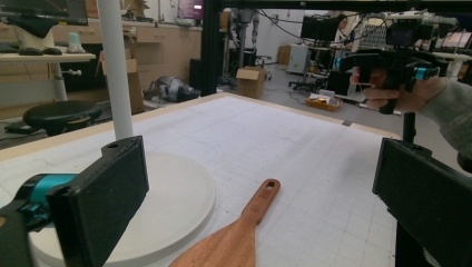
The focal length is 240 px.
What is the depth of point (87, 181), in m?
0.057
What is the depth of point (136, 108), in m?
2.374
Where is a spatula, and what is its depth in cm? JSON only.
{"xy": [225, 249], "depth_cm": 23.7}
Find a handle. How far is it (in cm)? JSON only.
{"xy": [257, 205], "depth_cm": 29.9}
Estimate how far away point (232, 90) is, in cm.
355.5
